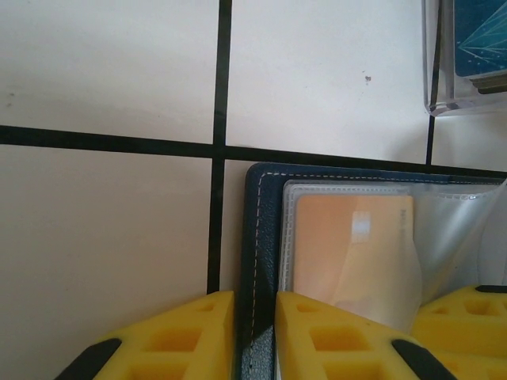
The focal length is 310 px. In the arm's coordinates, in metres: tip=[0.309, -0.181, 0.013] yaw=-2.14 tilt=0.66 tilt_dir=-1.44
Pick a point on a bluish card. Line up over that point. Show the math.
Bluish card: pixel (478, 39)
Spot straight below the gripper: (256, 305)
Offset right in the picture ≈ 0.093 m
Offset up in the picture ≈ 0.092 m
Picture right, in the arm's axes = (cos(yaw), sin(yaw)) = (cos(-2.14), sin(-2.14)) = (-0.539, -0.842)
Picture up, in the arm's axes = (-sin(yaw), cos(yaw)) = (0.842, -0.539)
Move = offset right × picture right + offset up × picture up = 0.093 × (-0.539, -0.842) + 0.092 × (0.842, -0.539) = (0.027, -0.128) m
Goal = tip + move = (0.309, -0.181) + (0.027, -0.128) = (0.336, -0.309) m
Length of the move = √(0.027² + (-0.128)²) = 0.131 m
Lined up already (within 0.02 m)? 0.131 ≥ 0.02, so no
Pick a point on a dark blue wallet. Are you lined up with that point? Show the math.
Dark blue wallet: pixel (260, 207)
Spot straight below the gripper: (256, 305)
Offset right in the picture ≈ 0.001 m
Offset up in the picture ≈ 0.030 m
Picture right, in the arm's axes = (cos(yaw), sin(yaw)) = (cos(-2.14), sin(-2.14)) = (-0.539, -0.842)
Picture up, in the arm's axes = (-sin(yaw), cos(yaw)) = (0.842, -0.539)
Move = offset right × picture right + offset up × picture up = 0.001 × (-0.539, -0.842) + 0.030 × (0.842, -0.539) = (0.025, -0.017) m
Goal = tip + move = (0.309, -0.181) + (0.025, -0.017) = (0.334, -0.198) m
Length of the move = √(0.025² + (-0.017)²) = 0.030 m
Lined up (within 0.02 m)? 0.030 ≥ 0.02, so no
